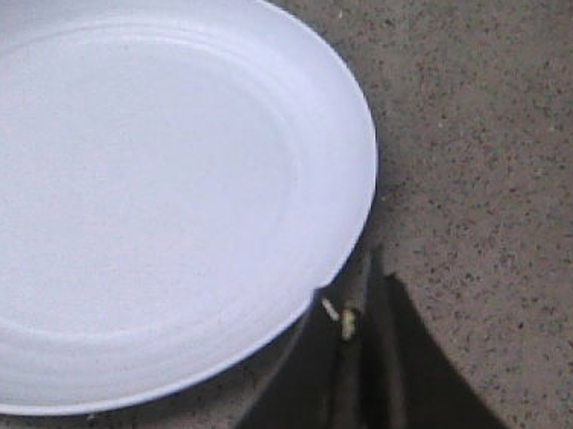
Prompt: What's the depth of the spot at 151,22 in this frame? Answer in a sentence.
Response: The distance from the camera to the spot at 151,22 is 38.4 centimeters.

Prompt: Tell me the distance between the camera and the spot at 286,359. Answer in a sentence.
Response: The picture puts the spot at 286,359 at a depth of 9.3 centimeters.

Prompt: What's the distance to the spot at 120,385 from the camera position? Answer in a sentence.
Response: The distance between the lens and the spot at 120,385 is 27.3 centimeters.

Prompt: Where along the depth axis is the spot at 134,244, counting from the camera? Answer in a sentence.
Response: The camera is separated from the spot at 134,244 by 32.0 centimeters.

